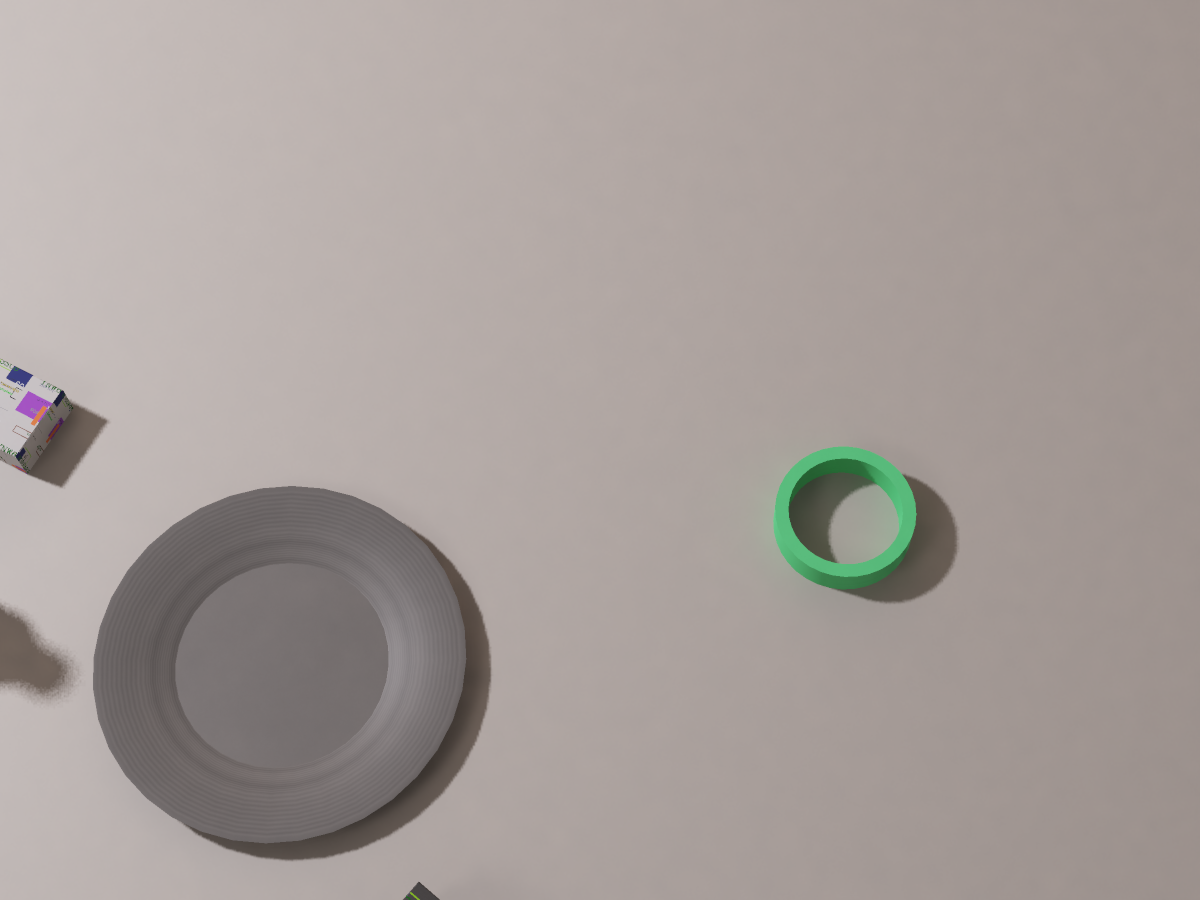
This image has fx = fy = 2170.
Work out how far the plate @ column 279, row 664 is from the camera's viewpoint. Give it in metres. Answer in JSON.

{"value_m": 1.43}

Camera-to-pixel column 307, row 804 range? Give it in metres. Answer in JSON.

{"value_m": 1.38}

How far is pixel column 403, row 858 to the plate @ column 279, row 664? Give it in metres. Answer in JSON.

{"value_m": 0.15}

I need to know: is pixel column 275, row 167 over 0.9 m from the camera? Answer in JSON.

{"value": true}

Distance of pixel column 894, row 643 from the lens? Give it in metres. Answer in JSON.

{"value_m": 1.43}

Estimate the distance that separates pixel column 894, row 643 and pixel column 143, row 667. Give it in metres. Answer in JSON.

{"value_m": 0.49}

Using depth, how far is pixel column 179, row 591 from pixel column 275, row 167? Give it in metres. Answer in JSON.

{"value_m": 0.34}

